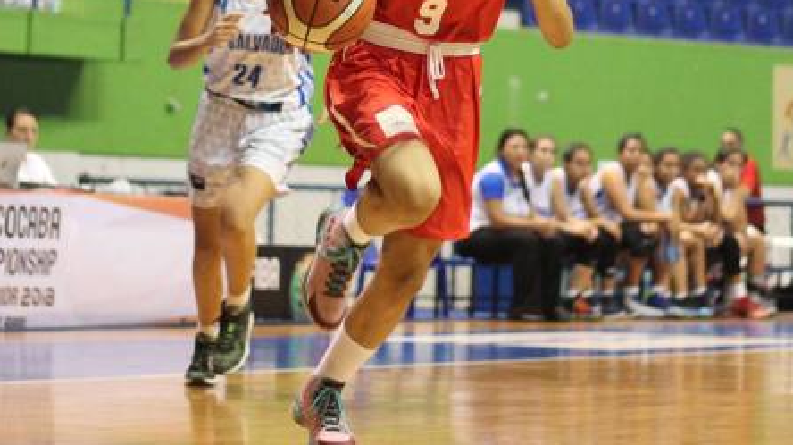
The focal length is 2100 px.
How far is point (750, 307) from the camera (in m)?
19.453
